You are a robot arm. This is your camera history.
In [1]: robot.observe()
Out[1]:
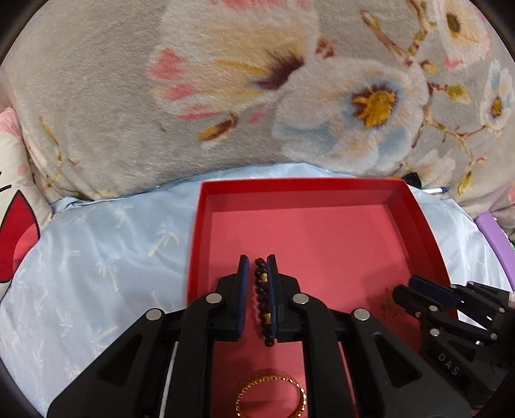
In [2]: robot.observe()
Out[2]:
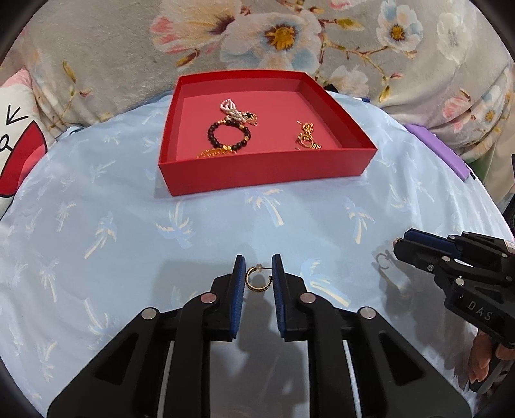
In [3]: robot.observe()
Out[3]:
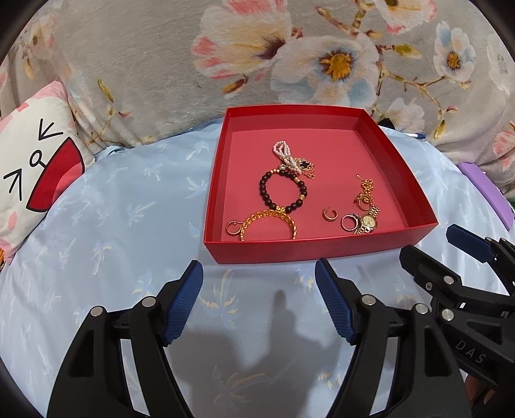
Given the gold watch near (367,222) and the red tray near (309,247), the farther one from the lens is the gold watch.
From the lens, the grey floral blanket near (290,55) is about 26.8 cm away.
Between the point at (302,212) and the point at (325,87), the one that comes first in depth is the point at (302,212).
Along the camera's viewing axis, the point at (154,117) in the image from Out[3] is 36.1 cm out.
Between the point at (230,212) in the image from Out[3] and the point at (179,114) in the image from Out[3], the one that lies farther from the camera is the point at (179,114) in the image from Out[3].
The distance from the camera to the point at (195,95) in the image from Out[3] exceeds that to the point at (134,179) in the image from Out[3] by 4.8 cm.
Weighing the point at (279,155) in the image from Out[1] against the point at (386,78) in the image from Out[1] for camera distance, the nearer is the point at (386,78) in the image from Out[1].
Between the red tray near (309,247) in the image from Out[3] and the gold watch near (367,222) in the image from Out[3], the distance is 9.4 cm.
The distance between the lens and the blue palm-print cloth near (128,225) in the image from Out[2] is 16.5 cm.
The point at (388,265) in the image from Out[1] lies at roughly 18.1 cm from the camera.
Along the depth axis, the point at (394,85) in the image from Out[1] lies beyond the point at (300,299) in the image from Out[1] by 8.5 cm.
